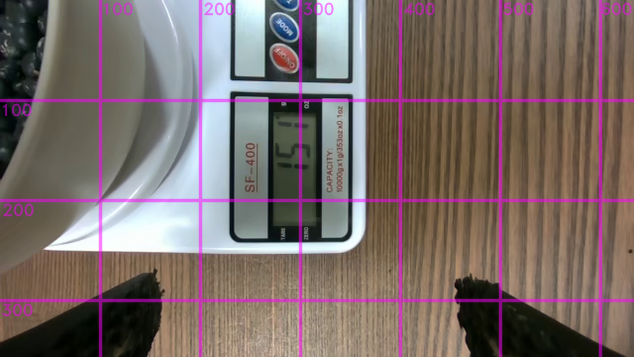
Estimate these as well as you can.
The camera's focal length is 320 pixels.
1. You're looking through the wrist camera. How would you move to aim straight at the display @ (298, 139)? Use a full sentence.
To center the display @ (298, 139) on the tool axis, the gripper moves 8 mm to the left and 24 mm up.
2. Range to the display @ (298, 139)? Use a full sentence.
The scene depth at the display @ (298, 139) is 147 mm.
